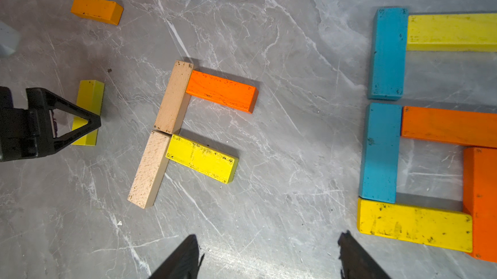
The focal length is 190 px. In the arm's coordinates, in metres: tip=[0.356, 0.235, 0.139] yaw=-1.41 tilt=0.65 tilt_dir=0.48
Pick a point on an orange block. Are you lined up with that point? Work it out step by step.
Orange block: at (489, 172)
Spot straight below the gripper: (296, 201)
Gap right in the image ~ 0.171 m
Gap up in the image ~ 0.034 m
Image right, in the arm's axes = (cos(yaw), sin(yaw)) = (cos(-1.41), sin(-1.41)) = (0.160, -0.987)
Image up, in the arm's axes = (-sin(yaw), cos(yaw)) = (0.987, 0.160)
Move = gap right * image right + gap up * image up = 0.171 * (0.160, -0.987) + 0.034 * (0.987, 0.160) = (0.061, -0.163) m
Goal = tip + move = (0.356, 0.235) + (0.061, -0.163) = (0.417, 0.072) m
Distance to move = sqrt(0.061**2 + (-0.163)**2) = 0.174 m
Lined up (within 0.02 m)? 0.174 >= 0.02, so no
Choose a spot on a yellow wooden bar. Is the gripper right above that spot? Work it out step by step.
Yellow wooden bar: at (425, 226)
Spot straight below the gripper: (296, 201)
Gap right in the image ~ 0.119 m
Gap up in the image ~ -0.012 m
Image right, in the arm's axes = (cos(yaw), sin(yaw)) = (cos(-1.41), sin(-1.41)) = (0.160, -0.987)
Image up, in the arm's axes = (-sin(yaw), cos(yaw)) = (0.987, 0.160)
Move = gap right * image right + gap up * image up = 0.119 * (0.160, -0.987) + (-0.012) * (0.987, 0.160) = (0.007, -0.119) m
Goal = tip + move = (0.356, 0.235) + (0.007, -0.119) = (0.363, 0.116) m
Distance to move = sqrt(0.007**2 + (-0.119)**2) = 0.119 m
Lined up (within 0.02 m)? 0.119 >= 0.02, so no
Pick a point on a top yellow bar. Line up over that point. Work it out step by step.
Top yellow bar: at (446, 32)
Spot straight below the gripper: (296, 201)
Gap right in the image ~ 0.152 m
Gap up in the image ~ 0.160 m
Image right, in the arm's axes = (cos(yaw), sin(yaw)) = (cos(-1.41), sin(-1.41)) = (0.160, -0.987)
Image up, in the arm's axes = (-sin(yaw), cos(yaw)) = (0.987, 0.160)
Move = gap right * image right + gap up * image up = 0.152 * (0.160, -0.987) + 0.160 * (0.987, 0.160) = (0.182, -0.124) m
Goal = tip + move = (0.356, 0.235) + (0.182, -0.124) = (0.538, 0.111) m
Distance to move = sqrt(0.182**2 + (-0.124)**2) = 0.220 m
Lined up before moving (within 0.02 m)? 0.220 >= 0.02, so no
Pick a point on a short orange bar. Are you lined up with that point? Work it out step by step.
Short orange bar: at (234, 94)
Spot straight below the gripper: (296, 201)
Gap right in the image ~ -0.071 m
Gap up in the image ~ 0.116 m
Image right, in the arm's axes = (cos(yaw), sin(yaw)) = (cos(-1.41), sin(-1.41)) = (0.160, -0.987)
Image up, in the arm's axes = (-sin(yaw), cos(yaw)) = (0.987, 0.160)
Move = gap right * image right + gap up * image up = -0.071 * (0.160, -0.987) + 0.116 * (0.987, 0.160) = (0.103, 0.089) m
Goal = tip + move = (0.356, 0.235) + (0.103, 0.089) = (0.459, 0.324) m
Distance to move = sqrt(0.103**2 + 0.089**2) = 0.136 m
Lined up (within 0.02 m)? 0.136 >= 0.02, so no
